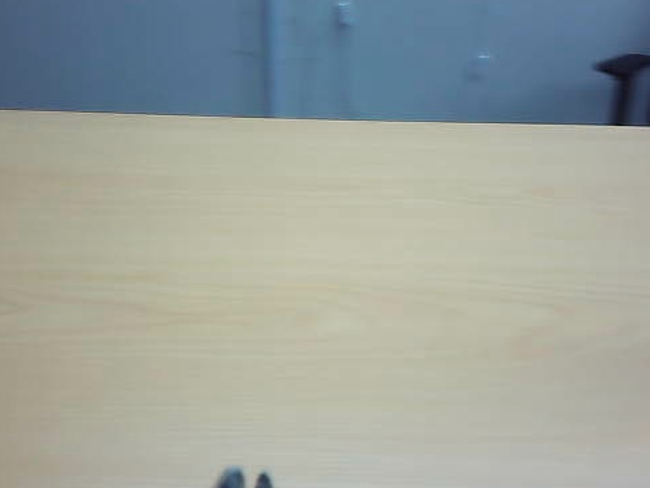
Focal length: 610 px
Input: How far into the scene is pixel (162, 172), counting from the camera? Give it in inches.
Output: About 22.0 inches
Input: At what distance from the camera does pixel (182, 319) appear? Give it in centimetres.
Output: About 36.7 centimetres
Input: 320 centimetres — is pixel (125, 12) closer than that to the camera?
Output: Yes
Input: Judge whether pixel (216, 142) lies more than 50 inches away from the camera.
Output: No
